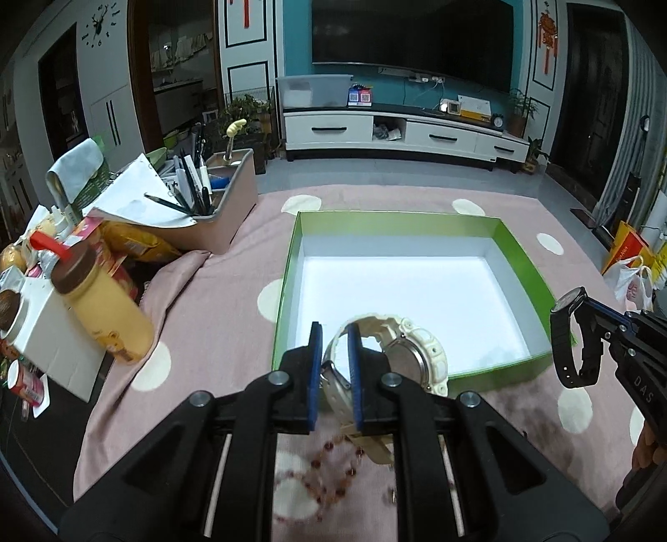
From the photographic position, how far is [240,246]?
367 millimetres

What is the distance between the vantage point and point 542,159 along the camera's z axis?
1.89 m

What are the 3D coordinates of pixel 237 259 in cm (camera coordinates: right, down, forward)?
(-13.6, -0.7, 34.5)

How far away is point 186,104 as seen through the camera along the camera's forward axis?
246.8 centimetres

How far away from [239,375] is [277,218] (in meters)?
0.27

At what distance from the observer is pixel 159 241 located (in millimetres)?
301

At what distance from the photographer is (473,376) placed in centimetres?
15.1

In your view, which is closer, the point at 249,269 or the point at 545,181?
the point at 249,269

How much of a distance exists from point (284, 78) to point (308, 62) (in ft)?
1.18

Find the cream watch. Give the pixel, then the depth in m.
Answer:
(400,355), 0.116 m

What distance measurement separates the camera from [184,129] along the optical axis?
8.464 ft

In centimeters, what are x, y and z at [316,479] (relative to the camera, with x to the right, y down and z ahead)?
(-1.4, 17.5, 15.4)

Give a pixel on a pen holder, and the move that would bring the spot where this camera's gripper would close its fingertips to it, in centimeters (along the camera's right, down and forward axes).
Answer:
(216, 200), offset (-17.3, -13.0, 21.7)

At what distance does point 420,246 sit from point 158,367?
358 mm

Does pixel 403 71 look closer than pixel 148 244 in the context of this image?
No

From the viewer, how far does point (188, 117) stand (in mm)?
2594

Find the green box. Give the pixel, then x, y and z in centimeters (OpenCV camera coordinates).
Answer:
(417,217), at (10.3, -5.8, 30.0)

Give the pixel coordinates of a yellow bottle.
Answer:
(104, 309)

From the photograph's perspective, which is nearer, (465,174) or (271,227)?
(271,227)

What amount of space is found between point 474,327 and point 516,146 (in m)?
2.21

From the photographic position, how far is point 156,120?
178.3 centimetres
